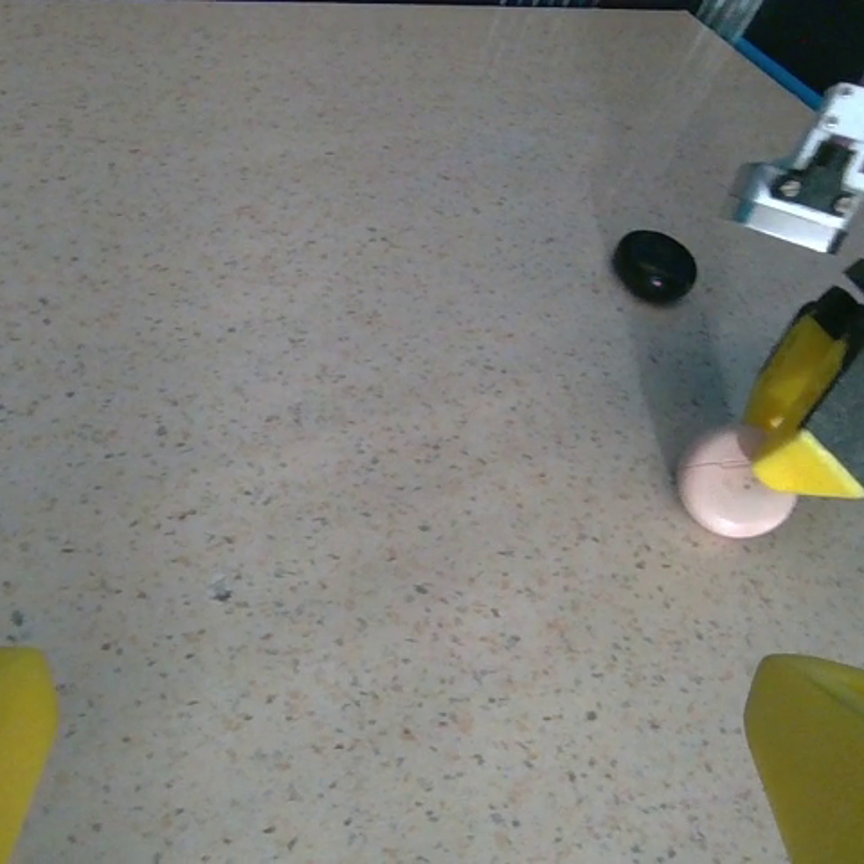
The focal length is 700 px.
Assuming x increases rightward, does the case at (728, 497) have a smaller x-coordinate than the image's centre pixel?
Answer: no
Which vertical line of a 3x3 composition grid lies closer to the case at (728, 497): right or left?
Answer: right
